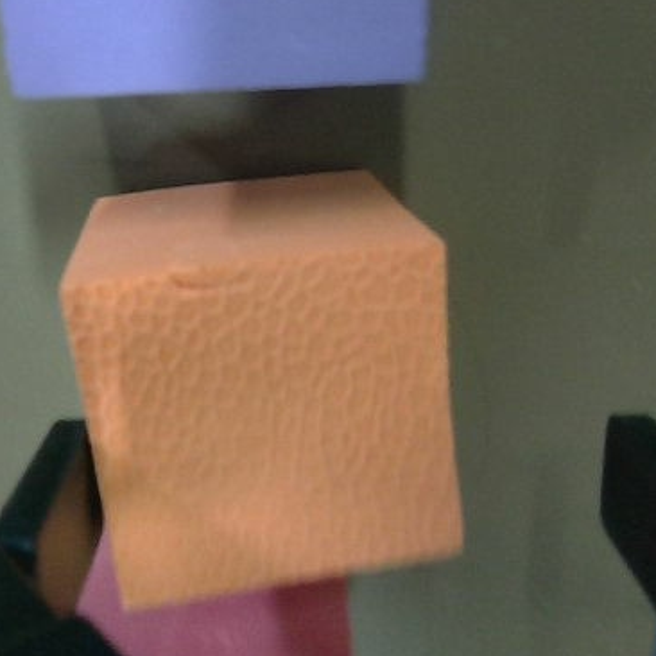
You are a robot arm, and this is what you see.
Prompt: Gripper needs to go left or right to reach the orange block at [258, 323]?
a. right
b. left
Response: b

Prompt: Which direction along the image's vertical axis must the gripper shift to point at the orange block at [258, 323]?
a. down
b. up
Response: b

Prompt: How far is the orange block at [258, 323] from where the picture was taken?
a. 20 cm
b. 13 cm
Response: b

